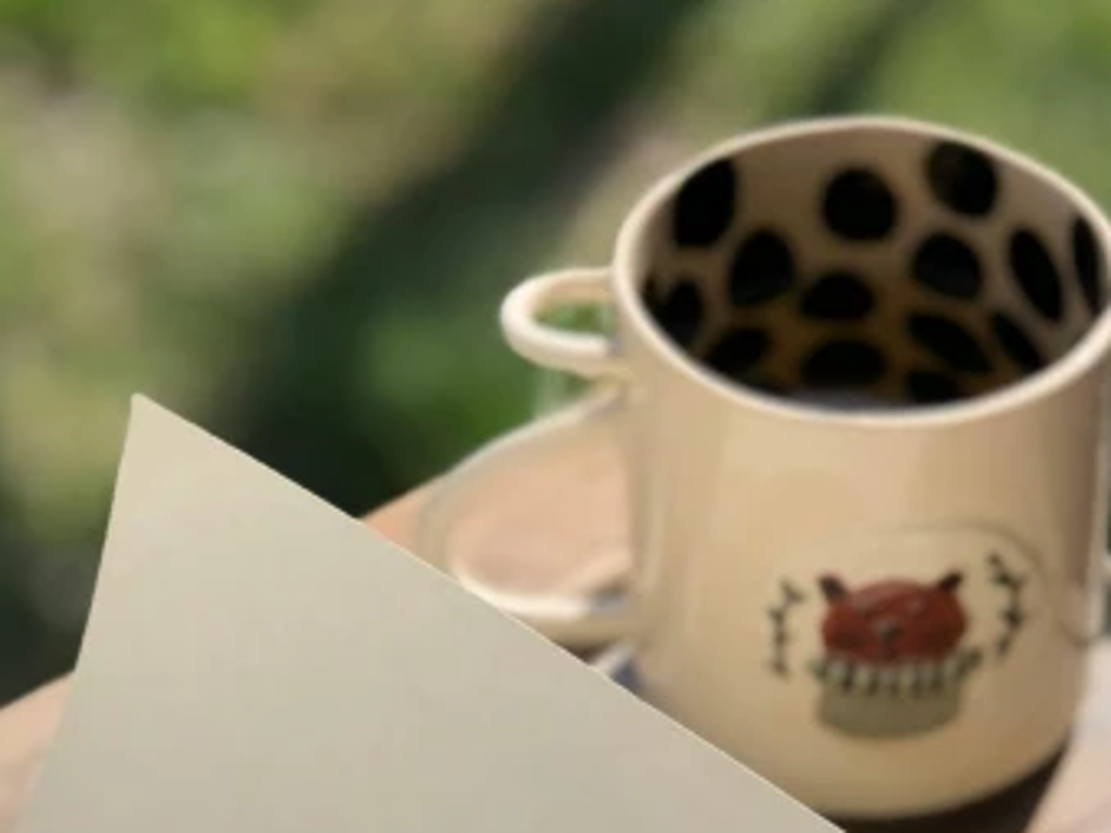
Let's figure out how wide the mug handle is. No need to be exact. Say it as you would aloud.
thirty-one millimetres

What's the end-to-end length of the mug handle? No need to be exact. Say it as you would aloud.
sixty millimetres

